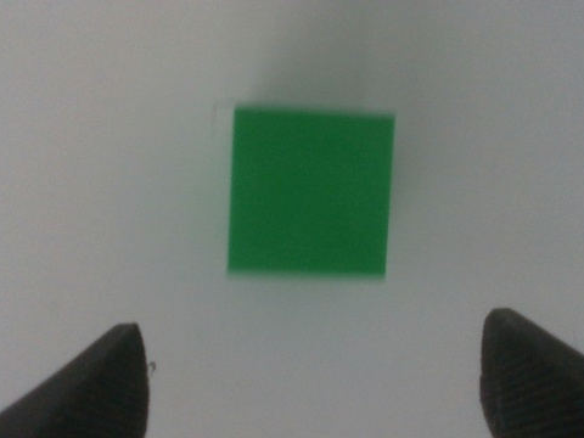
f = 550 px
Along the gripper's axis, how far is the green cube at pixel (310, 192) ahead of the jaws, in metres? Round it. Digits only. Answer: 0.05
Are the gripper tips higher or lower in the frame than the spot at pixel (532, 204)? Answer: lower
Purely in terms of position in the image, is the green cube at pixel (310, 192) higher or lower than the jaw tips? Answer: higher
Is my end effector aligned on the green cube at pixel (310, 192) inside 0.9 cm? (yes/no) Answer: no
